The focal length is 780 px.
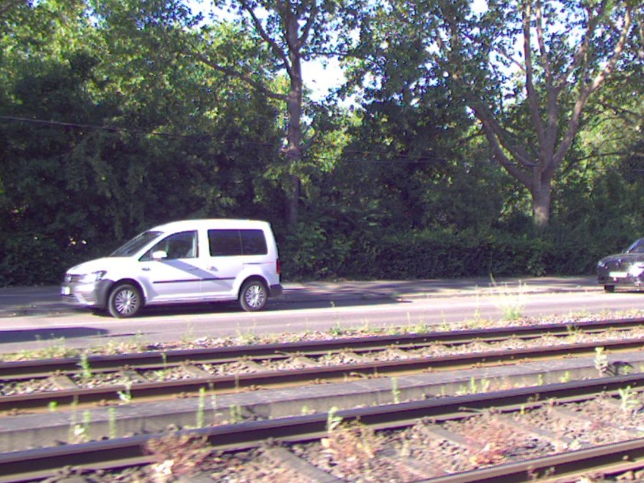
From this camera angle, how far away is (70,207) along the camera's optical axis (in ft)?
63.7

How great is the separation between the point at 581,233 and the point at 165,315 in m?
20.9

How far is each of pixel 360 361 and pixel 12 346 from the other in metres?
3.88

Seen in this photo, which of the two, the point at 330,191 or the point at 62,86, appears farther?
the point at 330,191

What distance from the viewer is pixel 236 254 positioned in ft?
51.1

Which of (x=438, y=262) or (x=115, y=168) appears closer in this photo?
(x=115, y=168)

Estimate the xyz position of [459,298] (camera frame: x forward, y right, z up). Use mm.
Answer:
(17695, 3072, -1245)

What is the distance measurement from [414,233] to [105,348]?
17.6 metres

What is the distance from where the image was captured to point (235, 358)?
333 inches

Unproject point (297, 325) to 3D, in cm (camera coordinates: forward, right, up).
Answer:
(1178, -38, -122)

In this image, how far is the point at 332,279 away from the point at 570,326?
1119cm

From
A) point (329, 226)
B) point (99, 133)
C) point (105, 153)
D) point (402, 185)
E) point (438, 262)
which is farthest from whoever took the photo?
point (402, 185)

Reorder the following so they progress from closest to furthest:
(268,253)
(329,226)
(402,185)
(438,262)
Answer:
(268,253) → (329,226) → (438,262) → (402,185)

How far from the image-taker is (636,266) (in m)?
22.2

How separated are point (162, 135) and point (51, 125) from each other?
124 inches

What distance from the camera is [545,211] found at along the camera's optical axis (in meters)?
31.0

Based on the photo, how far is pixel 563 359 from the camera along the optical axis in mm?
7996

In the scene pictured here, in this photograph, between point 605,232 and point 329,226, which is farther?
point 605,232

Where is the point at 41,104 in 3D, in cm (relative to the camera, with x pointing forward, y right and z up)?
(2049, -746, 352)

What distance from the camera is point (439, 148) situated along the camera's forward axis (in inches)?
1241

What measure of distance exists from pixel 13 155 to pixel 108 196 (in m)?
3.11

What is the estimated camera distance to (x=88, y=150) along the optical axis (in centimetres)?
1988

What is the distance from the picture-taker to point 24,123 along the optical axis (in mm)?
20220
